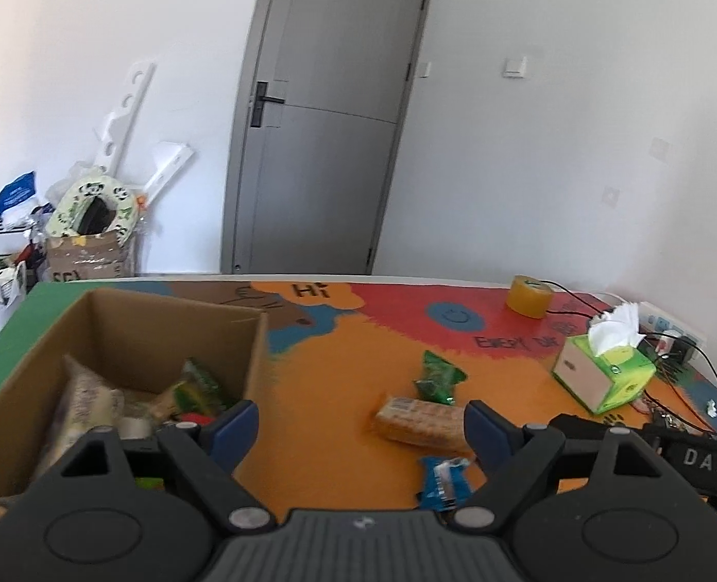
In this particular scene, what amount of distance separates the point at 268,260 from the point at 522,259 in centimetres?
132.9

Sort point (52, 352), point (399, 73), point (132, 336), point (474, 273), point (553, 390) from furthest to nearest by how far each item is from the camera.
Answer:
point (399, 73) > point (474, 273) > point (553, 390) > point (132, 336) > point (52, 352)

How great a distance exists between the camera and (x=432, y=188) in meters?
1.641

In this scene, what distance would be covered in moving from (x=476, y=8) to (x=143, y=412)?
1798 millimetres

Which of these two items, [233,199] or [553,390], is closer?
[553,390]

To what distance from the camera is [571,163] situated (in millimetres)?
945

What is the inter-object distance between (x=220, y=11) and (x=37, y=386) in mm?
1849

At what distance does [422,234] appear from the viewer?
172.4cm

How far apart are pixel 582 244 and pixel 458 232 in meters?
0.603

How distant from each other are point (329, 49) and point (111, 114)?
1075mm

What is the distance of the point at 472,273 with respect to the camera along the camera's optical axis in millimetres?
1387

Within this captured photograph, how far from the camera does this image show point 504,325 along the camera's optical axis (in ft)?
1.868

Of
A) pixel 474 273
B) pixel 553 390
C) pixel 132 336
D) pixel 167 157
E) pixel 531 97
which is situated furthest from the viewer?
pixel 167 157

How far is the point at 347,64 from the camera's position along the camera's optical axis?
5.502 feet

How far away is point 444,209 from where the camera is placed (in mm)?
1560

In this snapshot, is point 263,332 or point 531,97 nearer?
point 263,332

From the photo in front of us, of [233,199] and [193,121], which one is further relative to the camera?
[233,199]

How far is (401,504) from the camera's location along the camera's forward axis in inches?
10.03

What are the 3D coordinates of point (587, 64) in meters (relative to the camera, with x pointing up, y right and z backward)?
(0.678, 0.663, -0.828)

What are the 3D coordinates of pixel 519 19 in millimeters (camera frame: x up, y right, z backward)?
(1007, 581, -1052)

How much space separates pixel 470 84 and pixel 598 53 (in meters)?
0.642

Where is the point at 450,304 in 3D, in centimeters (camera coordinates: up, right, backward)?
(-2.1, 14.7, -60.1)

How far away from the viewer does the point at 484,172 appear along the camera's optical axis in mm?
1317
